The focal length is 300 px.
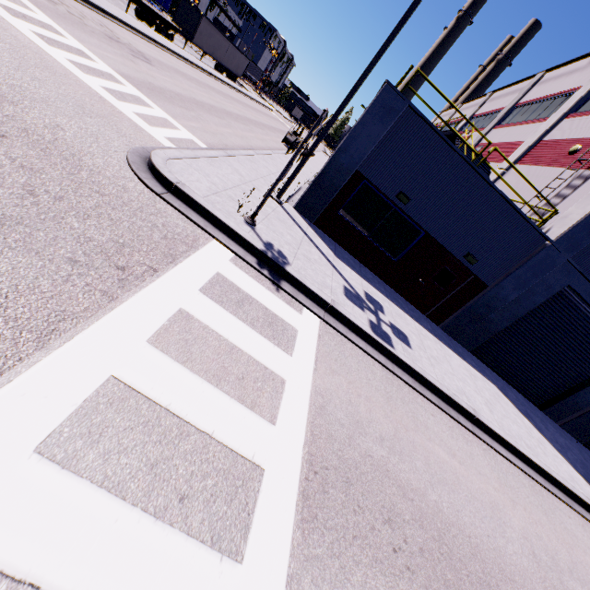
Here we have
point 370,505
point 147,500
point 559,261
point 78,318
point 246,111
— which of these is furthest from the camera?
point 246,111

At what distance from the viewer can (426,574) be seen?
3.58 metres

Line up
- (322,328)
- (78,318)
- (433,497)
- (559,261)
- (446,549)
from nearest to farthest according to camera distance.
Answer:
(78,318) < (446,549) < (433,497) < (322,328) < (559,261)

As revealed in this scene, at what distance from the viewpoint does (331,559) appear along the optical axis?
2984 mm

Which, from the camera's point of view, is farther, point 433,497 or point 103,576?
point 433,497

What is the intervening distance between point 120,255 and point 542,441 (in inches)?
541

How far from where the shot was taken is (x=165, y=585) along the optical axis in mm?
2104

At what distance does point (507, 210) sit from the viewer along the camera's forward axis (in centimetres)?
1047

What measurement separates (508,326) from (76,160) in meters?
15.5

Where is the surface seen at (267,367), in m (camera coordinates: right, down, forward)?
(-0.41, 1.08, 4.41)

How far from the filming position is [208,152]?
30.5 ft

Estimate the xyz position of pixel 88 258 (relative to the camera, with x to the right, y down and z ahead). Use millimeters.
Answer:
(-2611, -461, 3738)

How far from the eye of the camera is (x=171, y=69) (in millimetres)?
17766

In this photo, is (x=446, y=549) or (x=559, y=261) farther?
(x=559, y=261)

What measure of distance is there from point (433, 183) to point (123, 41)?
53.5 feet

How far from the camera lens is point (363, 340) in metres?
7.14

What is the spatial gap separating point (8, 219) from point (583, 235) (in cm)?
1507

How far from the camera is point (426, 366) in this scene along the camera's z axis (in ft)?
26.5

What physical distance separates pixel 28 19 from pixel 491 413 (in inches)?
693

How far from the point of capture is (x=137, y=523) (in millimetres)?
2248

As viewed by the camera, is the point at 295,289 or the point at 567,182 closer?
the point at 295,289

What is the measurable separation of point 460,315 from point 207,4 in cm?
10009

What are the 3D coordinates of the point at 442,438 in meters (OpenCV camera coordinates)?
(3.17, 3.07, 6.32)
